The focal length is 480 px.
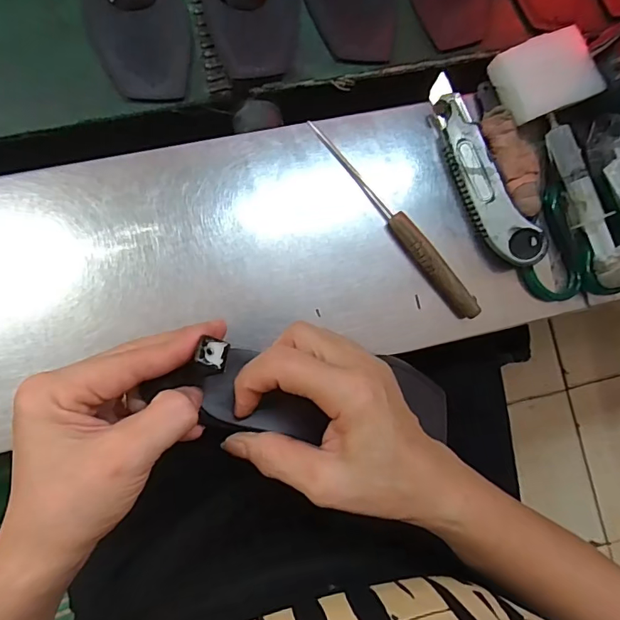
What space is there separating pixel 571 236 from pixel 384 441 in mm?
269

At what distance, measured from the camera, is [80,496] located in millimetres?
207

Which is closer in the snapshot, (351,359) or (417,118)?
(351,359)

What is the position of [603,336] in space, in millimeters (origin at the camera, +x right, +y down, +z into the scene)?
(757, 69, 1230)

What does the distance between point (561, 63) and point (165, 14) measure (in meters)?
0.317

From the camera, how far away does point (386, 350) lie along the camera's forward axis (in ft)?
1.240

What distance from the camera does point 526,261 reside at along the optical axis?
1.209 feet

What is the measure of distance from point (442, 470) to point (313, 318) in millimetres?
154

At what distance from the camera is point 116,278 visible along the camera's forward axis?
35.7 centimetres

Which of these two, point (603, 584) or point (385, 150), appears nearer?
point (603, 584)

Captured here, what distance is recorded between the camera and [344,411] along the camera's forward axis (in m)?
0.240

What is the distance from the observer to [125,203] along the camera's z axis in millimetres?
364

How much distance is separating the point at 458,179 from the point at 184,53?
0.245 m

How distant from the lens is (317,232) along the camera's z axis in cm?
37.7

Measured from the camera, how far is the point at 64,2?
39.2 centimetres

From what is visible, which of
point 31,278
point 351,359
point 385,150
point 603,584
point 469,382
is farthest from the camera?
point 469,382

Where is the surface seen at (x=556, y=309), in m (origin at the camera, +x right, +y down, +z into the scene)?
(0.206, -0.001, 0.401)

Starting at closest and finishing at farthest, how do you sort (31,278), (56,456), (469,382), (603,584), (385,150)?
(56,456) < (603,584) < (31,278) < (385,150) < (469,382)

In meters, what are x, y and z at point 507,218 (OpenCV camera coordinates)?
(0.152, -0.070, 0.368)

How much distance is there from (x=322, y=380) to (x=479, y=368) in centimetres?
30.6

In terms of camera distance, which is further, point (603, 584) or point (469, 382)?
point (469, 382)

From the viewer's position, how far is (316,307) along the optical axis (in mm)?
373

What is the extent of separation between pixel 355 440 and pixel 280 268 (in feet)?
0.556
